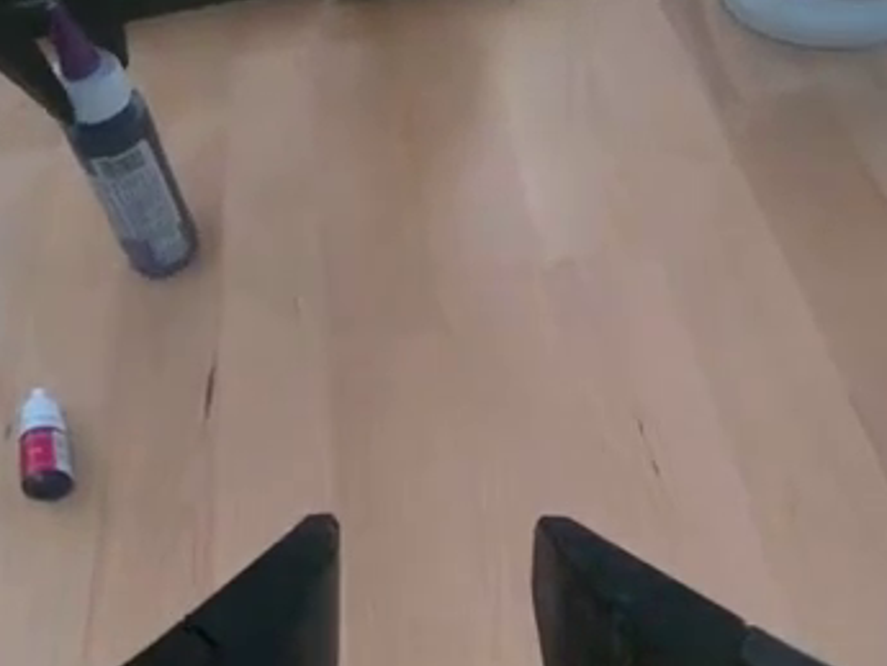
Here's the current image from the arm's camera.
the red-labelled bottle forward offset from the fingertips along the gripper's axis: 20.5 cm.
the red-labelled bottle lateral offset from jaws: Left: 13.2 cm.
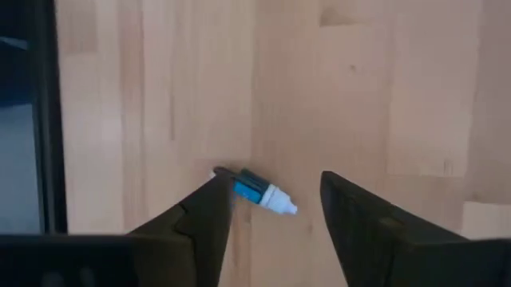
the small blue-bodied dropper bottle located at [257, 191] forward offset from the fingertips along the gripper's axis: 6.2 cm.
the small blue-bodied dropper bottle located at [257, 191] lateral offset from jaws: Left: 0.9 cm.
